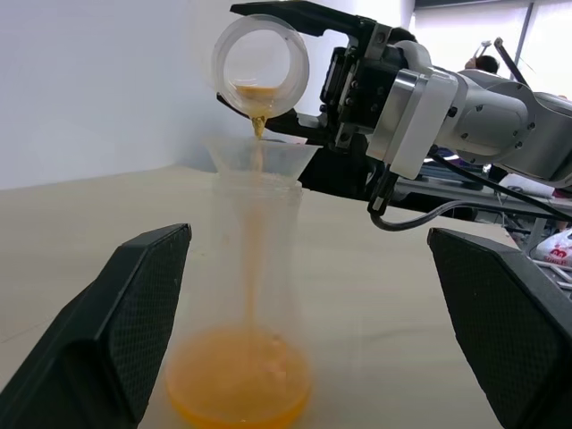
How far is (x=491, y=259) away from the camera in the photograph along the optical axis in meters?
0.073

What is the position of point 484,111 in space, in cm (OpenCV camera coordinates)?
(12.5, -6.6, 21.8)

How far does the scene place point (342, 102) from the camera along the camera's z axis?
0.206m

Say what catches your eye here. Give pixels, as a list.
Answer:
- funnel [259, 160]

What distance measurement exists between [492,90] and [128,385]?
0.866 feet

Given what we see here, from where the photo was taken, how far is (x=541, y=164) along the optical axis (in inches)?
9.63

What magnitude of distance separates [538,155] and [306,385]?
22.6 centimetres

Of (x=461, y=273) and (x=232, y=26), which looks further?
(x=232, y=26)

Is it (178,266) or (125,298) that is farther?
(178,266)

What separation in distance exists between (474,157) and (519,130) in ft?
0.105

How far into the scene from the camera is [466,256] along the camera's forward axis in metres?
0.082

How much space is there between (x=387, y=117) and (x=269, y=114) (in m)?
0.067

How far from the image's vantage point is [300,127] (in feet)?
0.757

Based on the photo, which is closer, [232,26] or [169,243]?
[169,243]

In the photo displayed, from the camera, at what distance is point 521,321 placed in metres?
0.064

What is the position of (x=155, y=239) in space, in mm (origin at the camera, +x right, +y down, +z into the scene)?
(-29, 5, 79)

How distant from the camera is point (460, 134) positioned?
0.739 ft

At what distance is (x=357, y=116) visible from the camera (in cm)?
20.2
